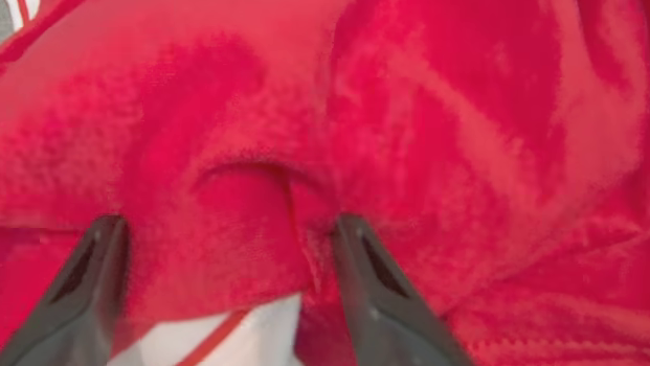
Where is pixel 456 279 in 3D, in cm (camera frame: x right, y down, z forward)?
(2.6, 2.0, 11.4)

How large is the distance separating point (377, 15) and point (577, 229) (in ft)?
0.20

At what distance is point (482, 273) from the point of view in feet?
0.37

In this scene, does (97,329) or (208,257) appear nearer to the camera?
(97,329)

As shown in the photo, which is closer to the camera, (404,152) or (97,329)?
(97,329)

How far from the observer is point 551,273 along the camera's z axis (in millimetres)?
121

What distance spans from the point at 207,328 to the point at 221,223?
20mm

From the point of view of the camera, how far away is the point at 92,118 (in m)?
0.10

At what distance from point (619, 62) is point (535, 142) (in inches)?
1.00

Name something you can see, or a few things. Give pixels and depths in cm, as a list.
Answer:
- red garment (461, 53): 12.0 cm

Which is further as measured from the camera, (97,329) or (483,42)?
(483,42)

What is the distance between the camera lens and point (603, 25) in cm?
11.9

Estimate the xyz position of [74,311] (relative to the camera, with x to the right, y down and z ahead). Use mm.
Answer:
(-37, 19, 74)

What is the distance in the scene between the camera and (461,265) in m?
0.11

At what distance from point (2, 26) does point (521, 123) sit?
0.611ft

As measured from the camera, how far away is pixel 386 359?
0.08 meters

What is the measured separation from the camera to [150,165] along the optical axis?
10.3 cm

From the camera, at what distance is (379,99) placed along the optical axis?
11.4 cm
